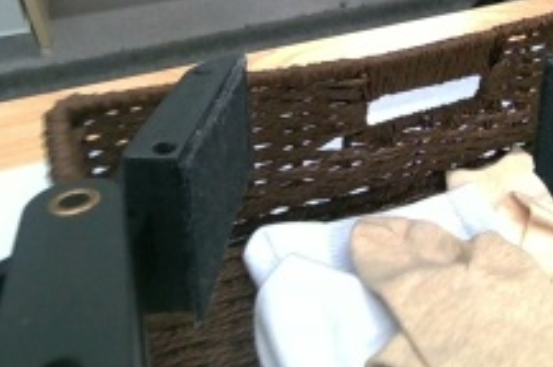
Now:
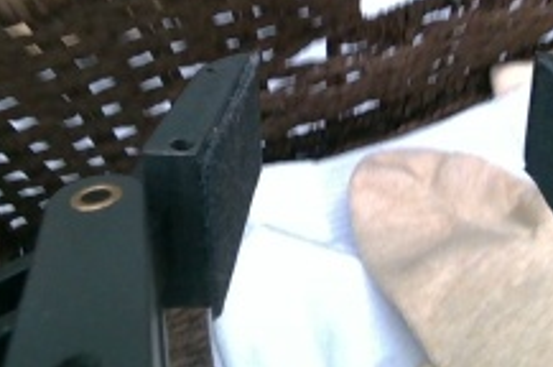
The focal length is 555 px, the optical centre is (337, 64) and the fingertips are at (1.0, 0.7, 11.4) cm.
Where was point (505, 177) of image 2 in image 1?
[452, 237]
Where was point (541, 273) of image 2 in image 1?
[470, 285]
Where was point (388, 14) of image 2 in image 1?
[383, 124]
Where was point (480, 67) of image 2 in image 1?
[438, 170]
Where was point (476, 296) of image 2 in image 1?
[431, 293]
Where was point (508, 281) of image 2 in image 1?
[450, 286]
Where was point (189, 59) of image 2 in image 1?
[261, 139]
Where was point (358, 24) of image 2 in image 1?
[363, 128]
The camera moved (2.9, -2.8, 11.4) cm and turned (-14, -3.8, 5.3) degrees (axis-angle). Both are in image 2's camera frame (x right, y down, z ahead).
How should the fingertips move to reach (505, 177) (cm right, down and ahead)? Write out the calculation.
Match in image 1: (452, 237)
Lens distortion: small
Corrected for the turn = (452, 237) rotated by (14, 3.8, -5.3) degrees = (494, 85)
Disparity in y = 85 - 177 = -92 px
Pixels from centre = 85 - 64 = 21 px
Depth = (focal length * move down - pixels from centre * move ahead) / disparity = (555 * (-2.8) - 21 * 11.4) / (-92) = (-1554 - 239.4) / (-92) = -1793.4 / (-92) = 19.5 cm
Right of the camera = (x - centre x) * depth / focal length = (505 - 337) * 19.5 / 555 = 5.9 cm
Down from the camera = (y - centre y) * depth / focal length = (177 - 64) * 19.5 / 555 = 4.0 cm
From the fingertips = (right, down, depth) - fingertips = (5.9, 4.0, 19.5) - (1.0, 0.7, 11.4) = (4.9, 3.3, 8.1) cm
Is that point where the fingertips would close? no
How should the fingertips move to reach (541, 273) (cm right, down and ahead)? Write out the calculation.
Match in image 1: (470, 285)
Lens distortion: small
Corrected for the turn = (470, 285) rotated by (14, 3.8, -5.3) degrees = (513, 128)
Disparity in y = 128 - 273 = -145 px
Pixels from centre = 128 - 64 = 64 px
Depth = (focal length * move down - pixels from centre * move ahead) / disparity = (555 * (-2.8) - 64 * 11.4) / (-145) = (-1554 - 729.6) / (-145) = -2283.6 / (-145) = 15.7 cm
Right of the camera = (x - centre x) * depth / focal length = (541 - 337) * 15.7 / 555 = 5.8 cm
Down from the camera = (y - centre y) * depth / focal length = (273 - 64) * 15.7 / 555 = 5.9 cm
From the fingertips = (right, down, depth) - fingertips = (5.8, 5.9, 15.7) - (1.0, 0.7, 11.4) = (4.8, 5.2, 4.3) cm
Is that point where the fingertips would close? no
